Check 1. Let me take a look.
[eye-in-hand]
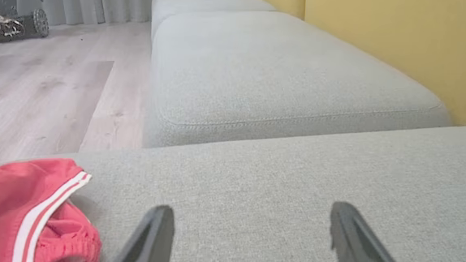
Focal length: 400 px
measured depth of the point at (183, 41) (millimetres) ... 1089
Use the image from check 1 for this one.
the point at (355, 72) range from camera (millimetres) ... 805
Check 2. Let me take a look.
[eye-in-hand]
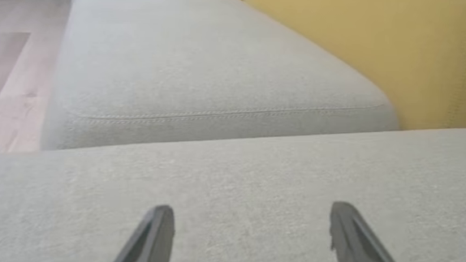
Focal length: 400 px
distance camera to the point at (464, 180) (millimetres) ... 342
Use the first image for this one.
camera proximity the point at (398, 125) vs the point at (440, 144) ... point at (440, 144)
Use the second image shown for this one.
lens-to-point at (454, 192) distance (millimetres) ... 319
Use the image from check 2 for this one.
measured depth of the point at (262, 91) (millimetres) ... 611
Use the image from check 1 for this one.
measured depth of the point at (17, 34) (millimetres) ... 3012
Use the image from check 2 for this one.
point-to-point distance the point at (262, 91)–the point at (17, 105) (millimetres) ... 1040
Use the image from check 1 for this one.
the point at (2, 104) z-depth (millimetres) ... 1766
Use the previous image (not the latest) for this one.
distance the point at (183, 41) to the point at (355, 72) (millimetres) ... 484
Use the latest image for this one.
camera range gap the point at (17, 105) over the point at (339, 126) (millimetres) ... 712
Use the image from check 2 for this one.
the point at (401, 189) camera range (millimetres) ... 320
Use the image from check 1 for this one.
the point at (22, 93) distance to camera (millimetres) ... 1891
